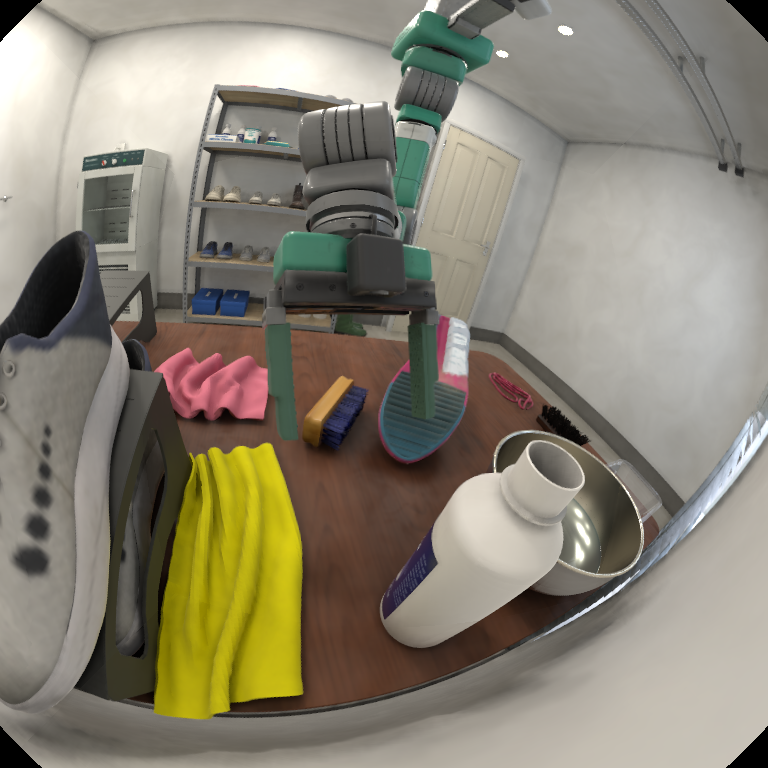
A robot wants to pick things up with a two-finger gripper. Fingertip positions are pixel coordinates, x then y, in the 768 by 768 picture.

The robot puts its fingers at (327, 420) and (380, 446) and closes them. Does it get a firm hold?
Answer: No

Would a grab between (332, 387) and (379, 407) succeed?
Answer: No

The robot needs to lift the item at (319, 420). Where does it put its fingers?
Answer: [[303, 408], [365, 438]]

